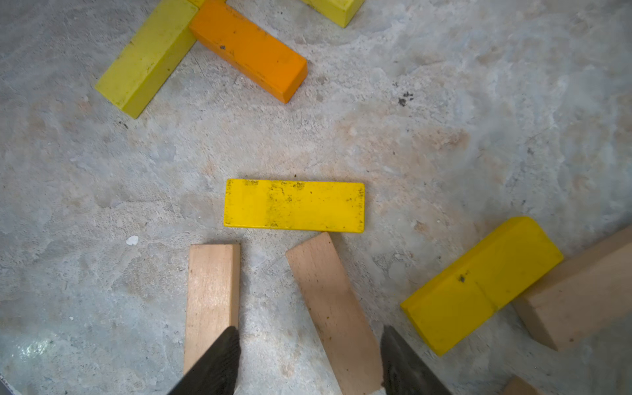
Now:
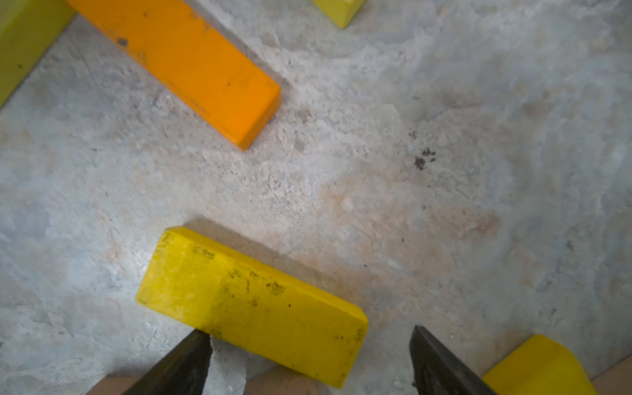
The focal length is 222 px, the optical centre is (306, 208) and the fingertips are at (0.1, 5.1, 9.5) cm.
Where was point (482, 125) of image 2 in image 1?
[446, 74]
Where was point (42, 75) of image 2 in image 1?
[177, 74]
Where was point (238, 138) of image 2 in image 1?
[283, 90]
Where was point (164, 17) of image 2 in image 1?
[243, 32]
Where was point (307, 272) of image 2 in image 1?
[327, 176]
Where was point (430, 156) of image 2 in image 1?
[409, 97]
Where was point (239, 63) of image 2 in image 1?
[283, 49]
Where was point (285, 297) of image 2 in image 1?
[306, 188]
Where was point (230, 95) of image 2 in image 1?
[278, 67]
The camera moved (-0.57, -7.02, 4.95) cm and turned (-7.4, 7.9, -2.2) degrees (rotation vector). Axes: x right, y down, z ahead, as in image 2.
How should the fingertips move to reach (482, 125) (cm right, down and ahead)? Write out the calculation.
Match in image 1: (446, 74)
Lens distortion: small, but non-square pixels can throw off triangulation
Depth by eye: about 11.4 cm
Right of the camera: about 9.1 cm
Down from the camera: about -4.0 cm
Offset = (right, down, depth) - fingertips = (9.1, -4.0, 11.4) - (0.1, 5.1, 9.5) = (9.0, -9.1, 1.9) cm
If I closed now, would that point be between the fingertips? no
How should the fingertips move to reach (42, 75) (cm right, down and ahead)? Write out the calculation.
Match in image 1: (177, 74)
Lens distortion: small
Without the rotation = (177, 74) rotated by (7.4, -7.9, 2.2) degrees = (123, 7)
Shift in x = 123 - 42 = 81 px
Pixels from centre = 123 - 306 = -183 px
Depth = (focal length * move right - pixels from centre * move ahead) / shift = (222 * (-0.57) - (-183) * 4.95) / 81 = (-126.54 - (-905.85)) / 81 = 779.31 / 81 = 9.6 cm
Right of the camera: about -11.4 cm
Down from the camera: about -5.4 cm
Offset = (right, down, depth) - fingertips = (-11.4, -5.4, 9.6) - (0.1, 5.1, 9.5) = (-11.5, -10.5, 0.1) cm
If I closed now, would that point be between the fingertips? no
